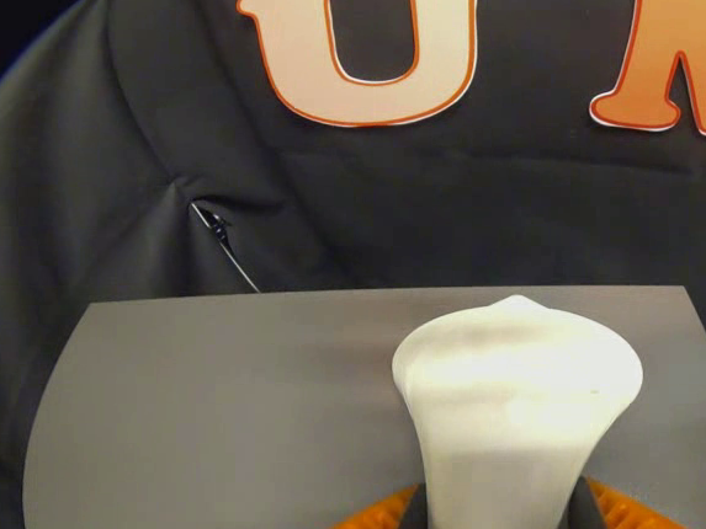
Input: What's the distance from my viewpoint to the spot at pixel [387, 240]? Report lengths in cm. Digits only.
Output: 77.9
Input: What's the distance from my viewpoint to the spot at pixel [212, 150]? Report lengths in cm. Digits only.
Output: 74.0
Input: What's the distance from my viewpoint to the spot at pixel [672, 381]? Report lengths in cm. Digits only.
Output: 16.3
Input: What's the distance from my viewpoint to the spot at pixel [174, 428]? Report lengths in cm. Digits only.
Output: 22.3
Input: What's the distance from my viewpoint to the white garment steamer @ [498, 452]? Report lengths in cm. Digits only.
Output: 13.5
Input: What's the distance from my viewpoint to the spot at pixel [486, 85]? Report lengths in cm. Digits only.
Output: 49.3
